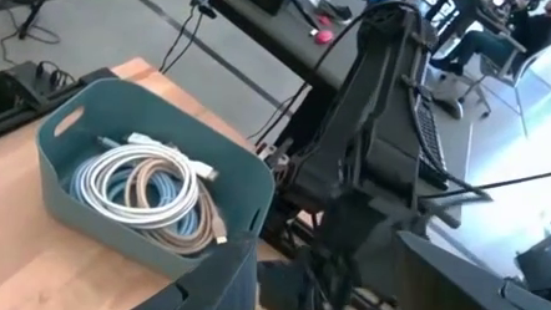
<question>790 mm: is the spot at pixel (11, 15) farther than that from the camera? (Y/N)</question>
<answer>Y</answer>
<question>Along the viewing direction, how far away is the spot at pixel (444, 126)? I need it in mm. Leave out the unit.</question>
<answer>1151</answer>
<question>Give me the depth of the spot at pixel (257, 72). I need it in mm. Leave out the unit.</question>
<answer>2702</answer>
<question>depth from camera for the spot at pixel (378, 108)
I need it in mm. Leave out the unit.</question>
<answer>433</answer>
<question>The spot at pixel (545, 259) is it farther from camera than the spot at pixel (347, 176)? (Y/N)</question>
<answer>Y</answer>
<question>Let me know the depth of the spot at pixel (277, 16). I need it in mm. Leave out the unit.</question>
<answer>892</answer>
